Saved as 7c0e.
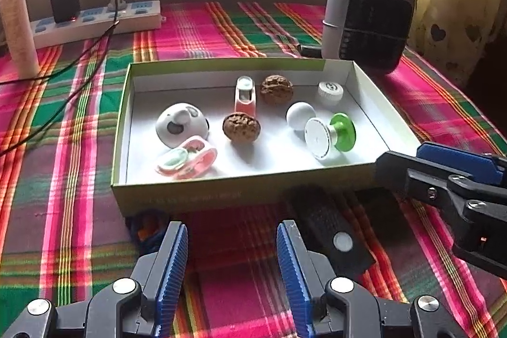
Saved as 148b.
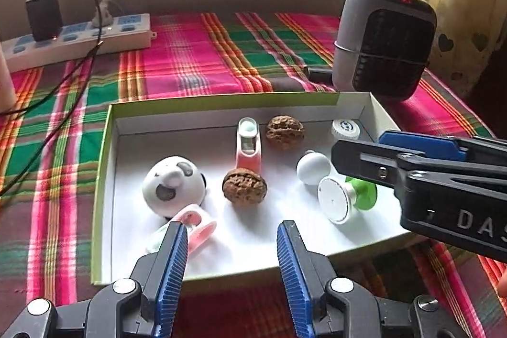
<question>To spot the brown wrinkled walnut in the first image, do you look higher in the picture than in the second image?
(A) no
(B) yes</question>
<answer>(B) yes</answer>
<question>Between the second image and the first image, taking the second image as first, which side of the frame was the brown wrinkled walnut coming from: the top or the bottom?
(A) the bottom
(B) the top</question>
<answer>(A) the bottom</answer>
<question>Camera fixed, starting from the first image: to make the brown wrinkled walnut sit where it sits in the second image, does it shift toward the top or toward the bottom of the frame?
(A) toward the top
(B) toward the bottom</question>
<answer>(B) toward the bottom</answer>
